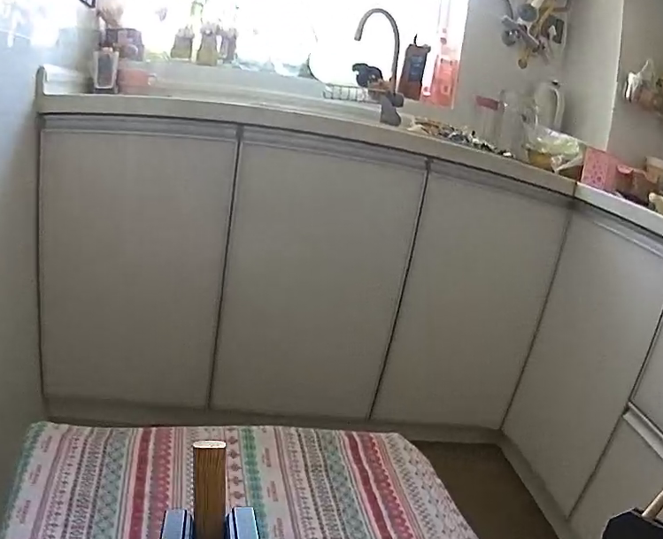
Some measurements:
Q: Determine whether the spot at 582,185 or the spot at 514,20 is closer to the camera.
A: Closer: the spot at 582,185
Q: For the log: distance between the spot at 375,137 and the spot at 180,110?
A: Close to 38.8 cm.
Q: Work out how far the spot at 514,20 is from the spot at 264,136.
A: Looks like 107.2 cm.
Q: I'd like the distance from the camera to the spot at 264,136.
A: Around 105.8 cm.
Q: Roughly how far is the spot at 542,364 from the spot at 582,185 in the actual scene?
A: I'd say 45.2 cm.
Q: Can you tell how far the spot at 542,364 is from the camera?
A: The depth is 130.5 cm.
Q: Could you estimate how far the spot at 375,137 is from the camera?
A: It's about 109.8 cm away.
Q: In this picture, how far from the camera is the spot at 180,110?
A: Somewhere near 99.3 cm.
